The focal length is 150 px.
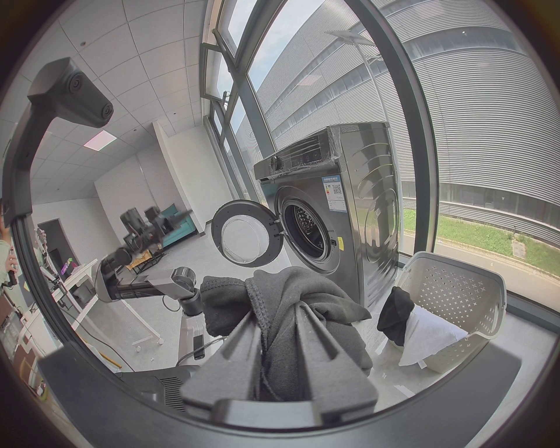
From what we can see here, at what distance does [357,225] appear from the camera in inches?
16.83

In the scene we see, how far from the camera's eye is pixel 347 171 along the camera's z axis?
1.223 feet

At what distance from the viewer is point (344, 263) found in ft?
1.72

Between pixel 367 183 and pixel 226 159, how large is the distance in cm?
430.3

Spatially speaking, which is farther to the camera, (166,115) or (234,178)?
(234,178)

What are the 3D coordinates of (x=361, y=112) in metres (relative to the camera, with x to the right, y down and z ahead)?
(0.433, -0.594, 0.627)

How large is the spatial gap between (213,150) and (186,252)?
3041mm

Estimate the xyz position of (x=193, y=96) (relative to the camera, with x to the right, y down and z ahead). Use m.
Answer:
(-1.818, -2.706, 2.329)

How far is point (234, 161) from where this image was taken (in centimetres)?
348.3

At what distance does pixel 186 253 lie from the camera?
2791 mm

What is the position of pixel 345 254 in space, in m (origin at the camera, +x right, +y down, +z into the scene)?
(0.229, 0.106, 0.497)

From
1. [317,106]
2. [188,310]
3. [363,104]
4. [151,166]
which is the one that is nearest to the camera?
[188,310]

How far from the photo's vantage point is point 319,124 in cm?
93.8

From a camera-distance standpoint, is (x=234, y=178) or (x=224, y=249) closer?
(x=224, y=249)

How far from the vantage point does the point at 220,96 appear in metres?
2.25

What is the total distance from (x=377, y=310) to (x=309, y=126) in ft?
4.23

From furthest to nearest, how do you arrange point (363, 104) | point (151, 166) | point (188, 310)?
point (151, 166) → point (363, 104) → point (188, 310)

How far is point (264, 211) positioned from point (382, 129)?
2.206 ft

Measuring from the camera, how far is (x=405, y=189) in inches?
23.74

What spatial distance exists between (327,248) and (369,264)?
0.18m

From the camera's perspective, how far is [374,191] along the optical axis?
0.46m

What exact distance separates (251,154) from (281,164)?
2.14 meters

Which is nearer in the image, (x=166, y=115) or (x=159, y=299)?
(x=159, y=299)
